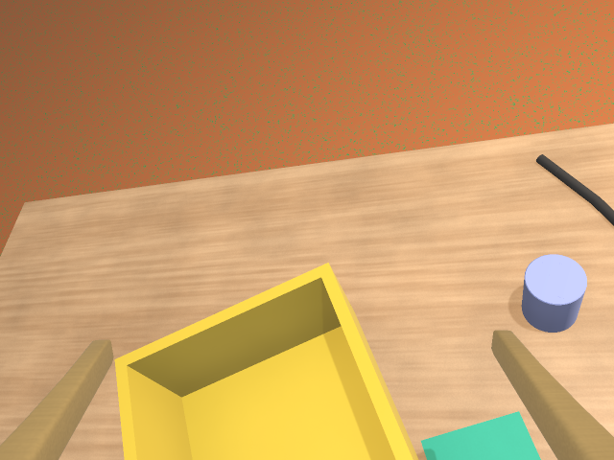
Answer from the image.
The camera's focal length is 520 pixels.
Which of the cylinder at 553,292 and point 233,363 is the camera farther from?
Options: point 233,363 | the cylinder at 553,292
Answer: point 233,363
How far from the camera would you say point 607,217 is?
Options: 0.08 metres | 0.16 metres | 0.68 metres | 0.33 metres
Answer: 0.33 metres
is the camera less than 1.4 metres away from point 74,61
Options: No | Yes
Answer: No
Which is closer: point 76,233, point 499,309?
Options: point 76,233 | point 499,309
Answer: point 499,309
